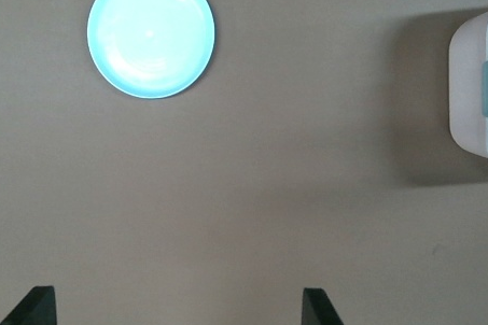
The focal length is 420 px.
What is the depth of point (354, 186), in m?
0.64
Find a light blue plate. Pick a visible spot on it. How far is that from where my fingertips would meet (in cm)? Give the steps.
Where the fingertips would meet: at (178, 311), depth ~ 16.4 cm
Light blue plate: at (150, 26), depth ~ 61.7 cm
Forward = object depth - fingertip depth = 61.7 - 16.4 = 45.3 cm
Right of the fingertips ~ -7.0 cm
Down from the fingertips ~ -25.1 cm
Distance = sqrt(forward**2 + right**2 + down**2) = sqrt(45.3**2 + (-7.0)**2 + (-25.1)**2) = 52.3 cm
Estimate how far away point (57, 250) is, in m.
0.68
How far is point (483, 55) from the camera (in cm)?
49.6
